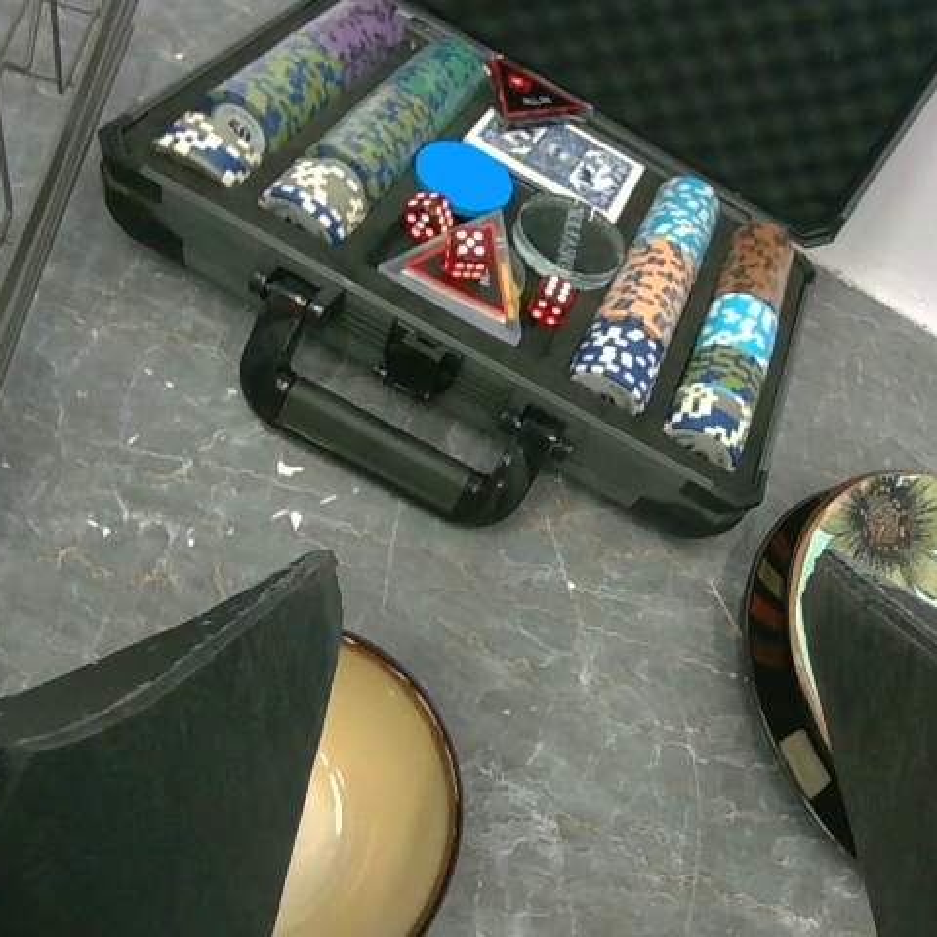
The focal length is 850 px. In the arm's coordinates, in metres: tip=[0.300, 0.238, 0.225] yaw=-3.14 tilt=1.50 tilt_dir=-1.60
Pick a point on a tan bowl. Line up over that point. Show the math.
Tan bowl: at (375, 850)
Spot straight below the gripper: (409, 776)
Gap right in the picture: about -0.005 m
Gap up in the picture: about -0.019 m
Picture right, in the arm's axes = (cos(yaw), sin(yaw)) = (cos(-3.14), sin(-3.14)) = (-1.000, -0.002)
Picture up, in the arm's axes = (-sin(yaw), cos(yaw)) = (0.002, -1.000)
Move = gap right * picture right + gap up * picture up = -0.005 * (-1.000, -0.002) + (-0.019) * (0.002, -1.000) = (0.005, 0.019) m
Target = tip + move = (0.300, 0.238) + (0.005, 0.019) = (0.305, 0.257) m
Distance to move = sqrt(0.005^2 + 0.019^2) = 0.01965 m
Already lined up (within 0.02 m)? 0.01965 < 0.02, so yes
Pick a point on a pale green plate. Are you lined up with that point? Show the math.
Pale green plate: at (916, 526)
Spot straight below the gripper: (409, 776)
Gap right in the picture: about 0.253 m
Gap up in the picture: about 0.158 m
Picture right, in the arm's axes = (cos(yaw), sin(yaw)) = (cos(-3.14), sin(-3.14)) = (-1.000, -0.002)
Picture up, in the arm's axes = (-sin(yaw), cos(yaw)) = (0.002, -1.000)
Move = gap right * picture right + gap up * picture up = 0.253 * (-1.000, -0.002) + 0.158 * (0.002, -1.000) = (-0.253, -0.159) m
Target = tip + move = (0.300, 0.238) + (-0.253, -0.159) = (0.047, 0.079) m
Distance to move = sqrt((-0.253)^2 + (-0.159)^2) = 0.299 m
Lined up (within 0.02 m)? 0.299 >= 0.02, so no
